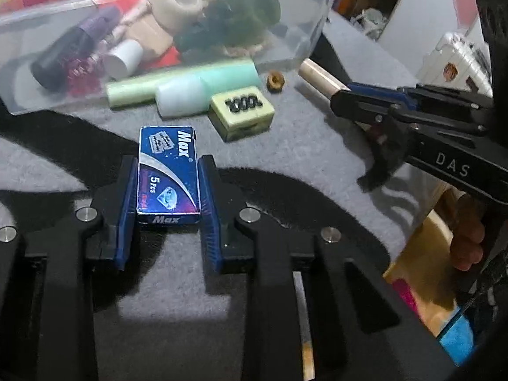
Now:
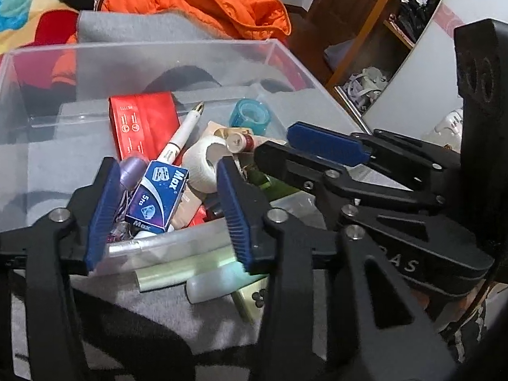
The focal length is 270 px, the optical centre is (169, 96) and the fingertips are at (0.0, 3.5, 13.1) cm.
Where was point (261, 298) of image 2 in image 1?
[236, 106]
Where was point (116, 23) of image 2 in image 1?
out of view
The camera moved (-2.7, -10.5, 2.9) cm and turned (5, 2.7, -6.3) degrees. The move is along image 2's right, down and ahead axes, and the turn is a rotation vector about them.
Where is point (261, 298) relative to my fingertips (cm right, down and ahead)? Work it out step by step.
Same point in image 1: (236, 106)
Lens distortion: too large to triangulate
Estimated depth ~ 12.7 cm
Right of the camera ~ 5.7 cm
Down from the camera ~ 12.7 cm
From the fingertips = (right, down, depth) - fingertips = (5.7, 12.7, 12.7) - (0.0, 3.5, 13.1) = (5.7, 9.2, -0.4) cm
Between the fingers? no
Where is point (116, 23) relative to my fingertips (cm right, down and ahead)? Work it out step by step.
Same point in image 1: out of view, so can't triangulate
Estimated depth ~ 33.4 cm
Right of the camera ~ -6.8 cm
Down from the camera ~ -9.4 cm
From the fingertips = (right, down, depth) - fingertips = (-6.8, -9.4, 33.4) - (0.0, 3.5, 13.1) = (-6.8, -12.9, 20.3) cm
Between the fingers? no
